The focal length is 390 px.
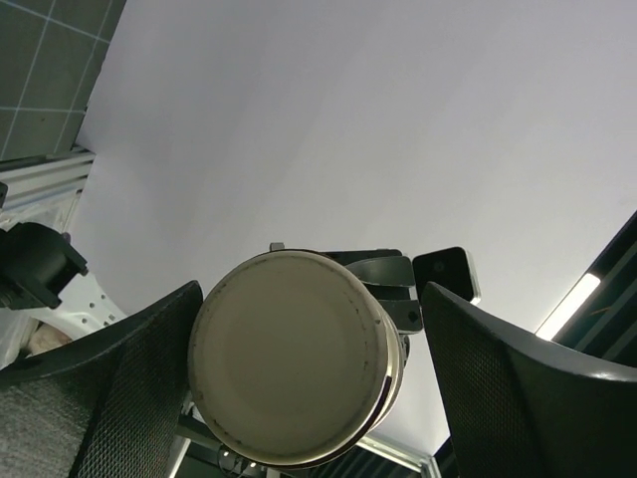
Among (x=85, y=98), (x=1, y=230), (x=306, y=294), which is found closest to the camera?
(x=306, y=294)

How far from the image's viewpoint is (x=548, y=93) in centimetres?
63.9

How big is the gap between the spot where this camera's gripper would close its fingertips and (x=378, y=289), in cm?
12.7

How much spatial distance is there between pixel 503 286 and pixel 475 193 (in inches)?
7.97

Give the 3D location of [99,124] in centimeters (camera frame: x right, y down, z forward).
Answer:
(-37.7, -19.8, 66.1)

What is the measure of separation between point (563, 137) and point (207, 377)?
2.426 ft

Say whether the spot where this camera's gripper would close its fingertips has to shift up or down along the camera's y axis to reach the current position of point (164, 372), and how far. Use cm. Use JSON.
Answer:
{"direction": "down", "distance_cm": 1.9}

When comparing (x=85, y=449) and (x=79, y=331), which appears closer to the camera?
(x=85, y=449)

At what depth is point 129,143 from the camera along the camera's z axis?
2.213 feet

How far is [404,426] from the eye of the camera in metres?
0.89

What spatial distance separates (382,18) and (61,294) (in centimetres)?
58.3

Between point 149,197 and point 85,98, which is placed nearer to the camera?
point 85,98

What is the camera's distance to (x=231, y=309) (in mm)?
130

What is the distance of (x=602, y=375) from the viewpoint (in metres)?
0.06

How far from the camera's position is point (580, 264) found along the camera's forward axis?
74.8cm

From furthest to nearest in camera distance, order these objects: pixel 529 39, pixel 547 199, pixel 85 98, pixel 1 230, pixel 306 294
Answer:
1. pixel 547 199
2. pixel 529 39
3. pixel 85 98
4. pixel 1 230
5. pixel 306 294

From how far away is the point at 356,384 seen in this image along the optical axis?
0.386ft

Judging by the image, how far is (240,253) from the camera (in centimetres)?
74.4

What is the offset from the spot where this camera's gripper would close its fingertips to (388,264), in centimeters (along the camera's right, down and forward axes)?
(5.0, -0.3, 11.3)

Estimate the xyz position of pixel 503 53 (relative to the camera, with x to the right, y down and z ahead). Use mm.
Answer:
(294, -301, 619)

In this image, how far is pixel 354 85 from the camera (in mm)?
638

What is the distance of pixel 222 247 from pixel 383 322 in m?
0.65

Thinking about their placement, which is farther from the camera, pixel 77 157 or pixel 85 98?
pixel 77 157

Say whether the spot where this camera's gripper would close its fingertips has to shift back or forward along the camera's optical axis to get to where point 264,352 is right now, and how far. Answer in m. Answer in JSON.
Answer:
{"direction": "back", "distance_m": 0.024}

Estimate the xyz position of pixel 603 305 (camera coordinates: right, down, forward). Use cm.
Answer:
(162.0, 36.5, 220.2)

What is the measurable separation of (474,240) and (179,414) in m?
0.70

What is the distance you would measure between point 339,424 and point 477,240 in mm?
683
